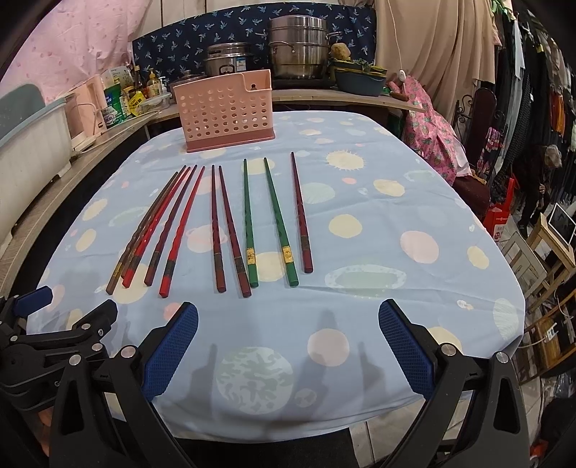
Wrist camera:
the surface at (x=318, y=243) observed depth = 212 mm
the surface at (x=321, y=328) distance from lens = 154 mm
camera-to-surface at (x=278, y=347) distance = 145 mm
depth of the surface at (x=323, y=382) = 125 mm
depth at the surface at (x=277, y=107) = 707 mm
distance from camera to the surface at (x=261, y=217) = 242 mm
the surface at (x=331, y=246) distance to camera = 209 mm
